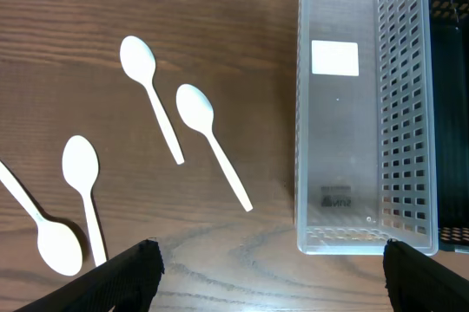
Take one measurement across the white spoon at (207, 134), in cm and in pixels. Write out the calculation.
True size ≈ 16.6 cm
Edges: (183, 85), (245, 210)
Apparent size = sqrt((245 - 183)^2 + (210 - 85)^2) = 140 px
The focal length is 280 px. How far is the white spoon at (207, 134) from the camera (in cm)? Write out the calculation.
Depth = focal length * true size / apparent size = 280 * 16.6 / 140 = 33.2 cm
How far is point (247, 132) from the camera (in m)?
0.338
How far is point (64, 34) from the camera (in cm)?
33.0
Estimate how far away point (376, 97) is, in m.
0.357
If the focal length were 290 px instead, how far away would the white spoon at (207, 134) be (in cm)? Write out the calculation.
Depth = focal length * true size / apparent size = 290 * 16.6 / 140 = 34.4 cm
